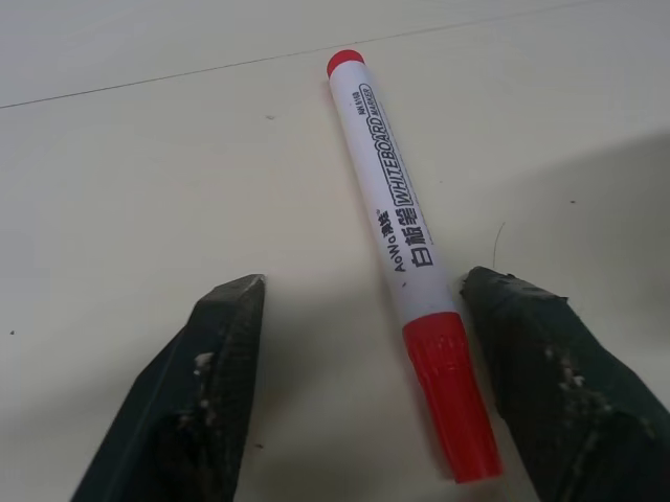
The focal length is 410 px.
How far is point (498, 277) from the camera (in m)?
0.095
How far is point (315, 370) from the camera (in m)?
0.092
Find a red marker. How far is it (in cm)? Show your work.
Position in the image: (408, 263)
Edge pixels: (385, 273), (439, 258)
Size in pixels = √((439 − 385)² + (273 − 258)²) = 56 px
Real size ≈ 1.3 cm
Distance from the camera = focal length × real size / size in pixels = 410 × 1.3 / 56 = 9.5 cm
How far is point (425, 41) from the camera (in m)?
0.159
